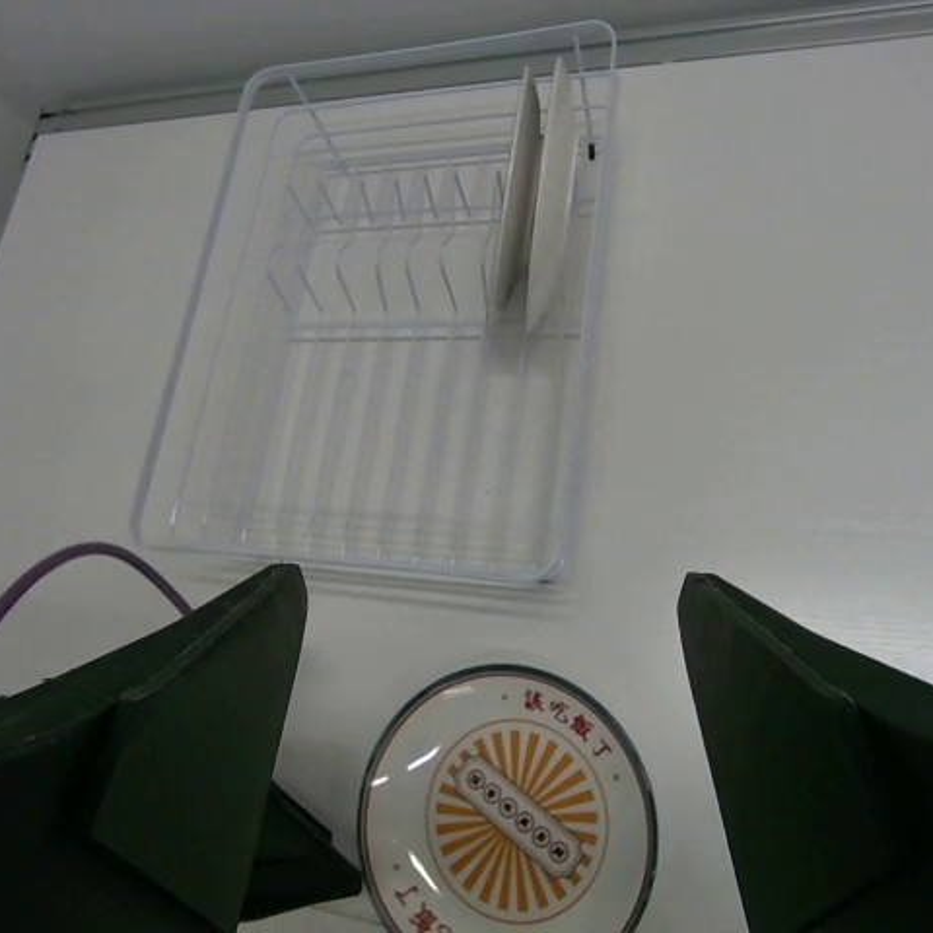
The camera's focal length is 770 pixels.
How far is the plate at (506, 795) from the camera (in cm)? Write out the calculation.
Physical span ≈ 20.0 cm
Opposite edges: (362, 798), (652, 798)
Apparent span = 652 - 362 = 290 px
Depth = focal length · physical span / apparent span = 770 · 20.0 / 290 = 53.1 cm
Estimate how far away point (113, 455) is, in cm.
69.6
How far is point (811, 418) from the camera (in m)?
0.526
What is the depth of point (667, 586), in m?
0.521
